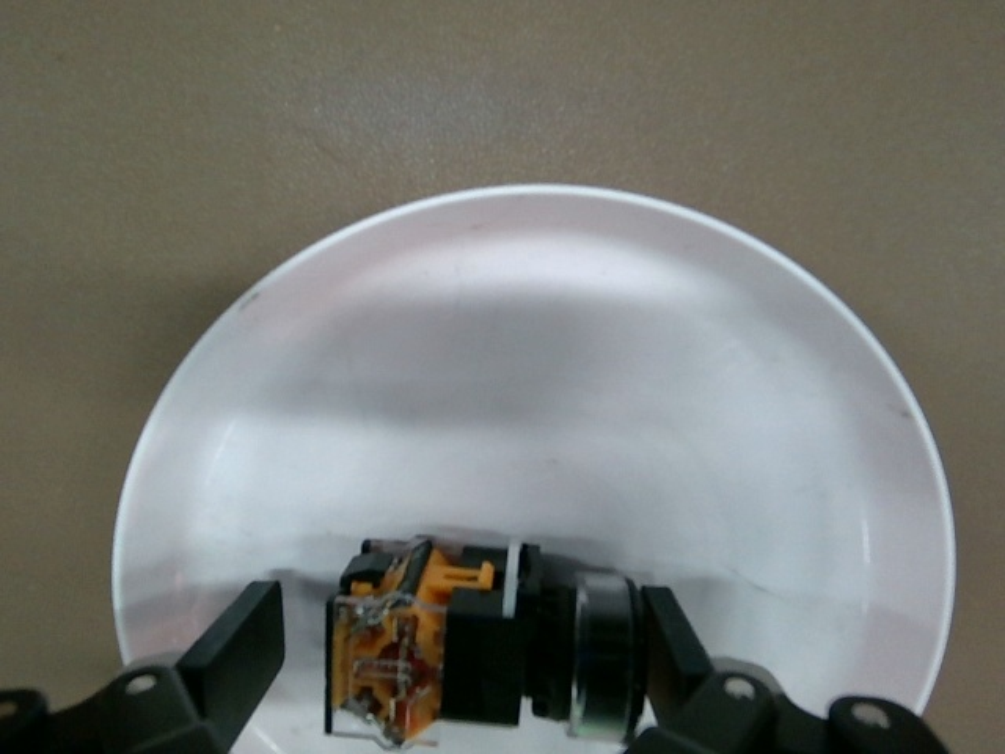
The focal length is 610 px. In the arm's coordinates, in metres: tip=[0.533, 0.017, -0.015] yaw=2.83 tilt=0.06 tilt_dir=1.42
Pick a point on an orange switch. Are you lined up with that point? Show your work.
Orange switch: pixel (473, 651)
Spot straight below the gripper: (466, 600)
Offset right in the picture: about 0.004 m
Offset up in the picture: about 0.012 m (as if seen from straight overhead; perspective puts the point's pixel below the landing spot)
Picture right, in the arm's axes = (cos(yaw), sin(yaw)) = (cos(2.83), sin(2.83)) = (-0.952, 0.307)
Picture up, in the arm's axes = (-sin(yaw), cos(yaw)) = (-0.307, -0.952)
Move = offset right * picture right + offset up * picture up = 0.004 * (-0.952, 0.307) + 0.012 * (-0.307, -0.952) = (-0.007, -0.010) m
New position = tip + move = (0.533, 0.017) + (-0.007, -0.010) = (0.526, 0.007) m
Length of the move = sqrt((-0.007)^2 + (-0.010)^2) = 0.012 m
Lined up (within 0.02 m)? 0.012 < 0.02, so yes
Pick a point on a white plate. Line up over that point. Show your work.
White plate: pixel (534, 314)
Spot straight below the gripper: (466, 600)
Offset right in the picture: about 0.018 m
Offset up in the picture: about 0.078 m
Picture right, in the arm's axes = (cos(yaw), sin(yaw)) = (cos(2.83), sin(2.83)) = (-0.952, 0.307)
Picture up, in the arm's axes = (-sin(yaw), cos(yaw)) = (-0.307, -0.952)
Move = offset right * picture right + offset up * picture up = 0.018 * (-0.952, 0.307) + 0.078 * (-0.307, -0.952) = (-0.041, -0.069) m
New position = tip + move = (0.533, 0.017) + (-0.041, -0.069) = (0.492, -0.052) m
Length of the move = sqrt((-0.041)^2 + (-0.069)^2) = 0.080 m
Lined up already (within 0.02 m)? 0.080 >= 0.02, so no
